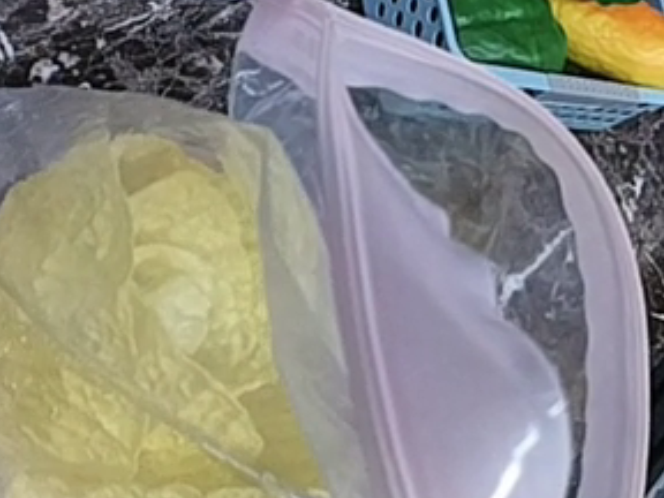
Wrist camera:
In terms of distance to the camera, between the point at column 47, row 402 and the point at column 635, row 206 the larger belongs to the point at column 635, row 206.
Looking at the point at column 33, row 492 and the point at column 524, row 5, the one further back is the point at column 524, row 5.
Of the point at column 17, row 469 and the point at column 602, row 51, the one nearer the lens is the point at column 17, row 469.
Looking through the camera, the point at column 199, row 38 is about 16 in away.
